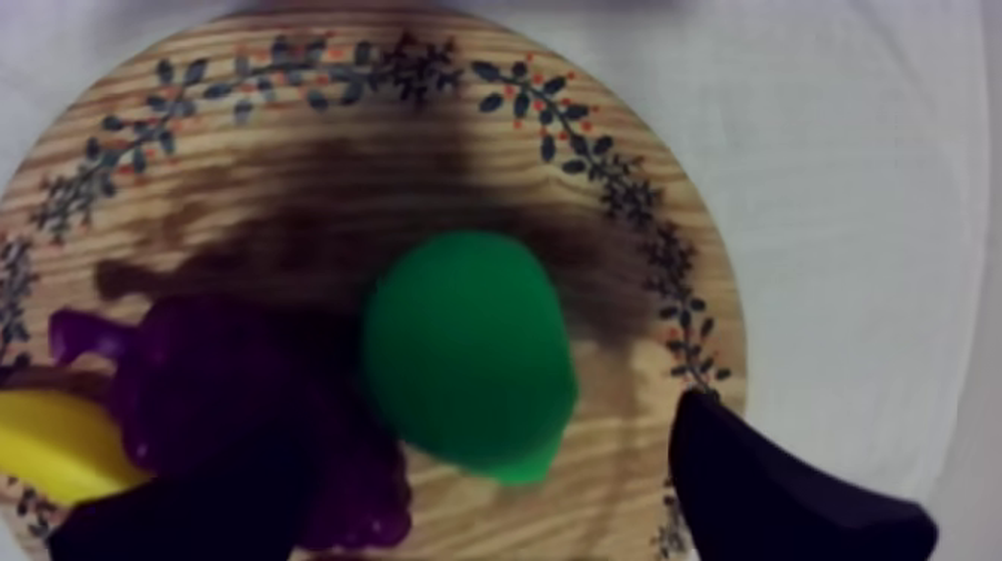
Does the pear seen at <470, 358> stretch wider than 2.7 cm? yes
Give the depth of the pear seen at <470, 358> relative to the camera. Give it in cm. 13.9
